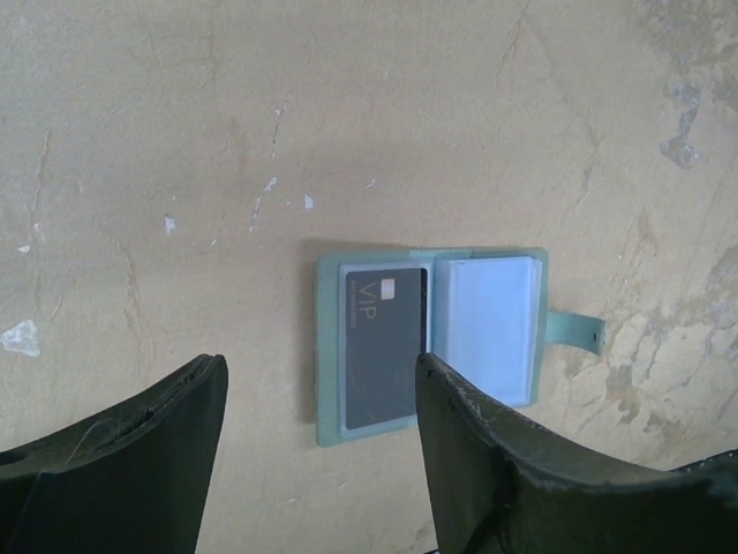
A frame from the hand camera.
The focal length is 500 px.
farther of the surface at (386, 215) and the surface at (688, 237): the surface at (688, 237)
depth to the surface at (518, 269): 30.0 cm
the surface at (436, 46) distance to camera: 27.8 cm
distance from camera to the surface at (667, 231): 36.2 cm
d(the surface at (688, 237), the surface at (386, 215)): 24.1 cm
depth at the surface at (518, 468): 6.7 cm
the surface at (277, 489) z-depth: 27.6 cm
